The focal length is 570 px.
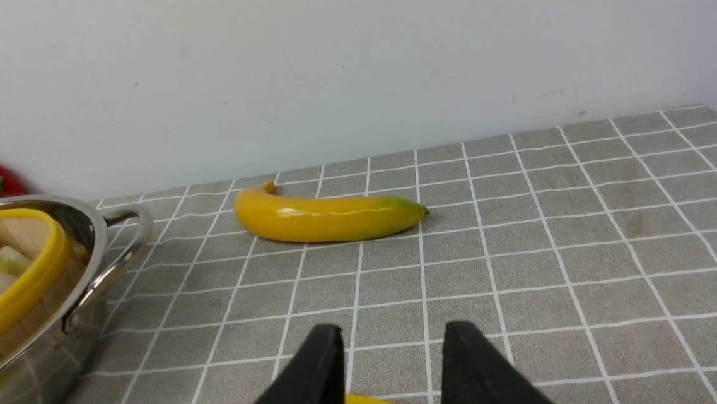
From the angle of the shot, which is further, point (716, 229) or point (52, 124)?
point (52, 124)

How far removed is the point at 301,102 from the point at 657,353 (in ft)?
1.227

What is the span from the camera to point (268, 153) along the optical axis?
1.930 feet

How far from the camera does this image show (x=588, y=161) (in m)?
0.492

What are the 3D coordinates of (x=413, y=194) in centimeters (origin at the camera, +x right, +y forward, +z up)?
(4.9, 50.5, 0.6)

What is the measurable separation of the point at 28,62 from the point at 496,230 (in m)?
0.451

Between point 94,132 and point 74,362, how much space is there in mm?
277

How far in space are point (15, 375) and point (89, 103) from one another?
0.308m

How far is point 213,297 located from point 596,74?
39.2cm

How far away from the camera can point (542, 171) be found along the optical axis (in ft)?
1.623

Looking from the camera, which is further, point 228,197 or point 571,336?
point 228,197

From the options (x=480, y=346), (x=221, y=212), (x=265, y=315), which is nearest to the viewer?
(x=480, y=346)

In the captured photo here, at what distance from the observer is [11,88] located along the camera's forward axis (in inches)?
21.93

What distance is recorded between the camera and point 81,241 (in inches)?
17.23

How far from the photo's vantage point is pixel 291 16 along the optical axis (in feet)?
1.671

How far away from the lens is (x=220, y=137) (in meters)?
0.579

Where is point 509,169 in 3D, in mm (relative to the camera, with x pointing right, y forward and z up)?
(135, 508, 29)

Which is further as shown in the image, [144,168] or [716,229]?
[144,168]

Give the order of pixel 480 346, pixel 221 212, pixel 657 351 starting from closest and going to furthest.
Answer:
pixel 480 346, pixel 657 351, pixel 221 212

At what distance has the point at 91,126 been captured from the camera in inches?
22.74

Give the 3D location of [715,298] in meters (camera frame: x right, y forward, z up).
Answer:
(0.214, 0.339, -0.058)

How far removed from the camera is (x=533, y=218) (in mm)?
441

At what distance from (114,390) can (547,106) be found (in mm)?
438
